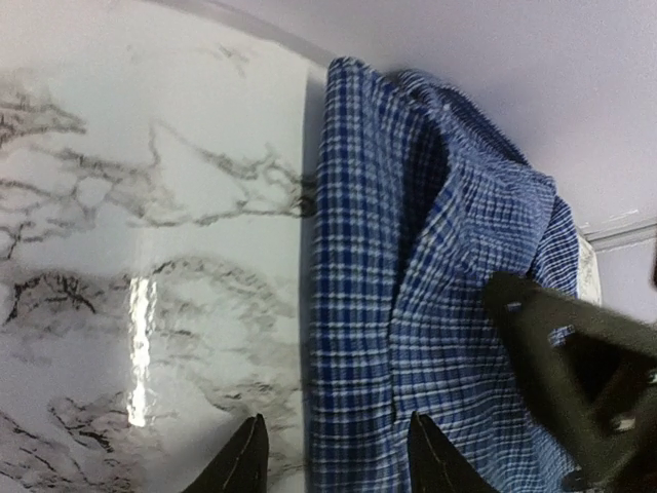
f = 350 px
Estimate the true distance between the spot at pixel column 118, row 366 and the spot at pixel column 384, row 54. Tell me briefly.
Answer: Estimated: 19.8 centimeters.
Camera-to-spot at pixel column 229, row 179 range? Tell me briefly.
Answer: Depth: 11.0 centimeters.
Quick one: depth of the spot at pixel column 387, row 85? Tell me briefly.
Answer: Depth: 13.3 centimeters.
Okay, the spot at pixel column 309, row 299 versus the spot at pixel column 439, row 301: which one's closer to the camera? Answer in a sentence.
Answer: The spot at pixel column 309, row 299 is nearer the lens.
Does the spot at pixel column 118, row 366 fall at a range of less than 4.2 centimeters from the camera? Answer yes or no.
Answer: no
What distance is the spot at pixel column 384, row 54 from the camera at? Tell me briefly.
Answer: 17.9 centimeters or so.
